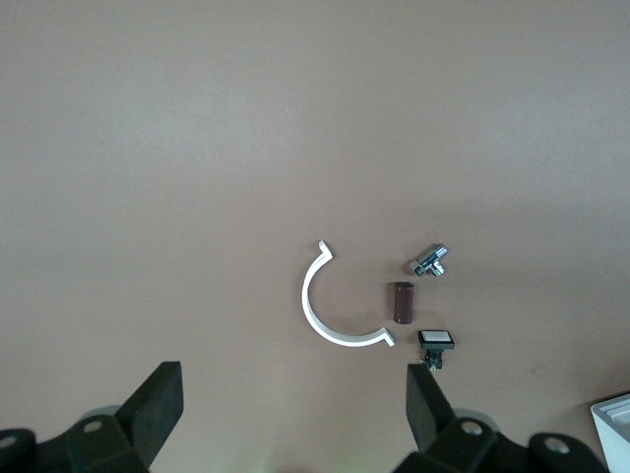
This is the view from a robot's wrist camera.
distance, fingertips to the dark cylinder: 0.44 metres.
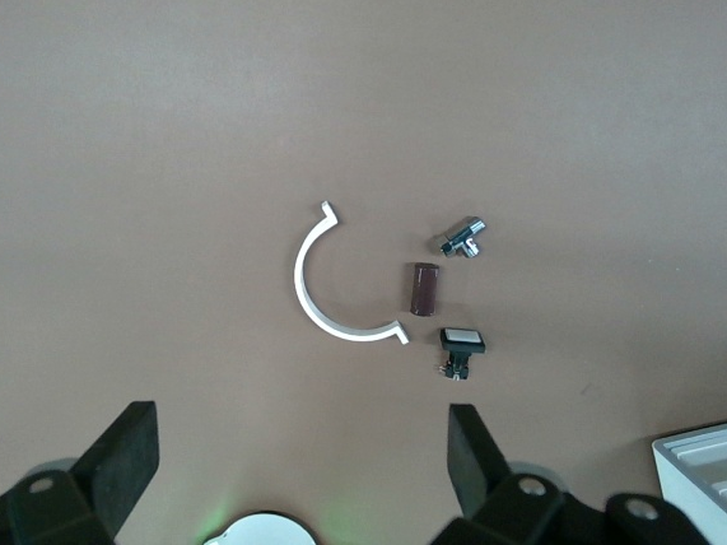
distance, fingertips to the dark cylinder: 0.44 metres.
